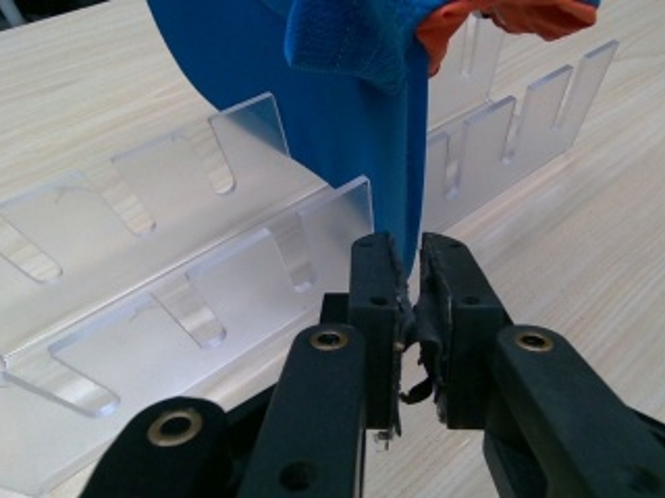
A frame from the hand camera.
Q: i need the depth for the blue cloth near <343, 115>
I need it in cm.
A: 16 centimetres
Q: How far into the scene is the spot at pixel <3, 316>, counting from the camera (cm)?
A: 18 centimetres
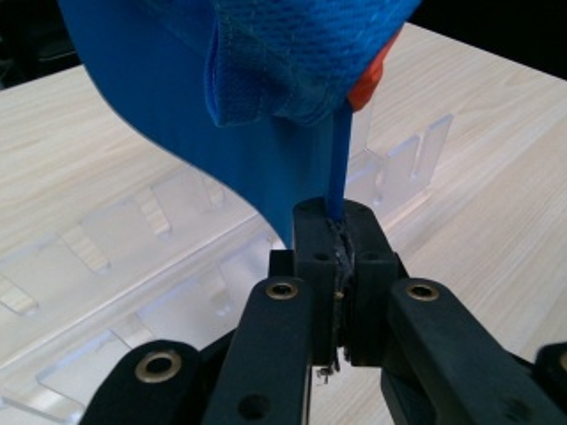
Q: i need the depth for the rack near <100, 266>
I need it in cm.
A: 22 centimetres
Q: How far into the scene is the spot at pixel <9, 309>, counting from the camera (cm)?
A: 19 centimetres
